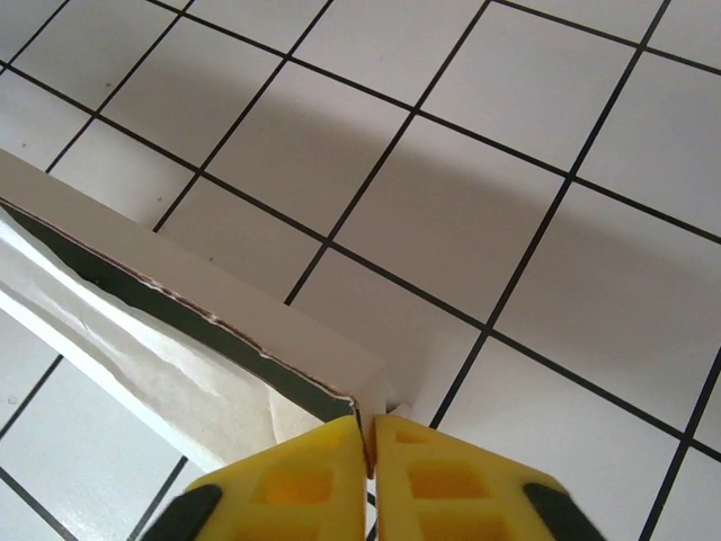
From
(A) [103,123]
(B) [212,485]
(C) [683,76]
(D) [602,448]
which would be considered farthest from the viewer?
(A) [103,123]

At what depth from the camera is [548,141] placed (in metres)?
0.256

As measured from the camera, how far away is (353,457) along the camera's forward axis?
0.236 ft

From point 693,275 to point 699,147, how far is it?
7.6cm

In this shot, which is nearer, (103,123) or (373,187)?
(373,187)

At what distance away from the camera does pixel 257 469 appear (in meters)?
0.069

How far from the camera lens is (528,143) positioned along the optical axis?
25.7 centimetres

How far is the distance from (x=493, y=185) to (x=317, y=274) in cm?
11.2

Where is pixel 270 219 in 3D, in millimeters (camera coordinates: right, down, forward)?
(-53, -33, 265)

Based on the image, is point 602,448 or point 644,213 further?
point 644,213

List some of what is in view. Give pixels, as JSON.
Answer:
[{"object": "box", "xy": [169, 338]}]

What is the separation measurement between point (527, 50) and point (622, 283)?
0.514 ft

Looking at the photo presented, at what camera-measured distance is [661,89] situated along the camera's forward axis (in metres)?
0.256

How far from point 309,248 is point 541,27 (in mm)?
204

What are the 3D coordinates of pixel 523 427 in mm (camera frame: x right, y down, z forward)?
(78, 73, 212)

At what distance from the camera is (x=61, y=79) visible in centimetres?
32.5

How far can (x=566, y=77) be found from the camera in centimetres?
26.7

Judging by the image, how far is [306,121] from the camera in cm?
28.3
